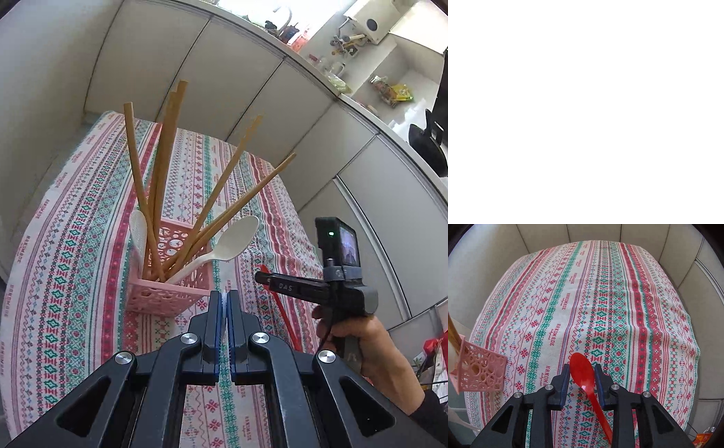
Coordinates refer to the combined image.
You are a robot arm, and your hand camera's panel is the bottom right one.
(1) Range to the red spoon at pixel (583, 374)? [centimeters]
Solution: 11.2
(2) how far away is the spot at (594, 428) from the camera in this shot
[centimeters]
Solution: 11.1
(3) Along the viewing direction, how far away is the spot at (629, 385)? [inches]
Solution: 5.0
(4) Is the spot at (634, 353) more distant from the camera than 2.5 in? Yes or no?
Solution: yes
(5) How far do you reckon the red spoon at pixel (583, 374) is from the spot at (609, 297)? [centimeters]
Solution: 14.5
